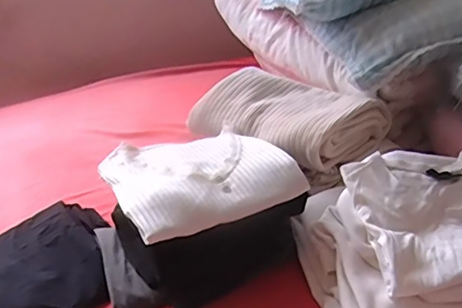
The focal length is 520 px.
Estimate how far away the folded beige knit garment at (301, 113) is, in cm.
86.6
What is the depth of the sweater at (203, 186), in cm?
69.6
